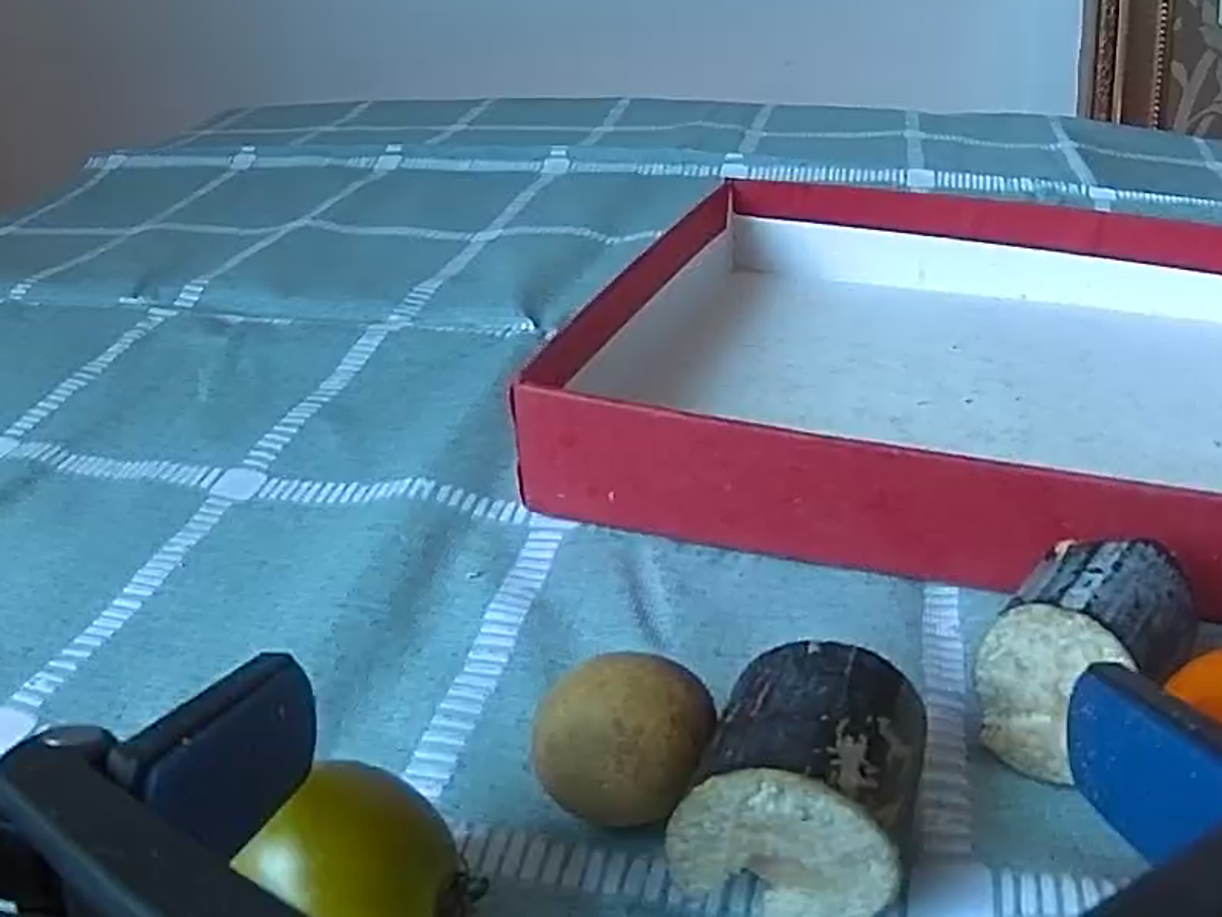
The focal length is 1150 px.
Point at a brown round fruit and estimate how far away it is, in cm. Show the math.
Position in the image: (620, 732)
Opposite edges: (580, 817), (655, 655)
Apparent span = √((655 − 580)² + (817 − 655)²) = 179 px
Actual span ≈ 2.9 cm
Distance = focal length × actual span / apparent span = 1150 × 2.9 / 179 = 18.6 cm
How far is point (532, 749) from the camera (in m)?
0.180
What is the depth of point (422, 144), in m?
0.590
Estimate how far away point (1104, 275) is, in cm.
38.2
